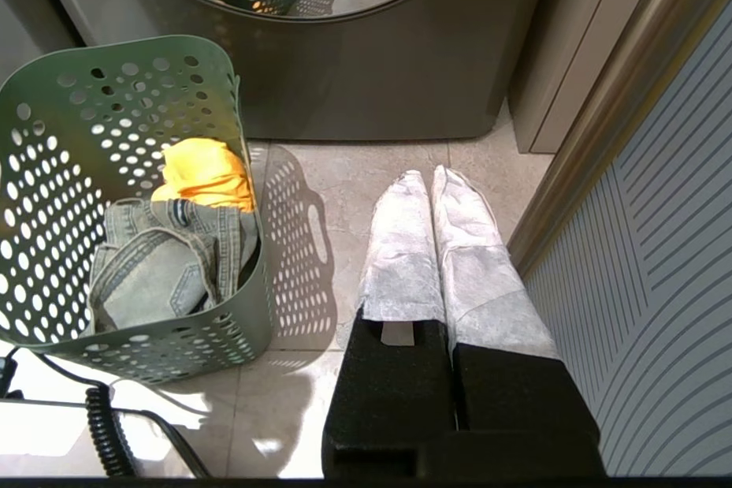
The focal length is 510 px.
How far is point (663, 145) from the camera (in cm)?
34.2
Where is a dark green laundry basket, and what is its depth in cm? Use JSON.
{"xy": [38, 156], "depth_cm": 63.1}
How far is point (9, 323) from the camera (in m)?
0.507
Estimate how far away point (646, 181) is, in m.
0.360
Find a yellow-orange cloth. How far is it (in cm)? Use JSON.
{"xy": [207, 172], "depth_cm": 75.2}
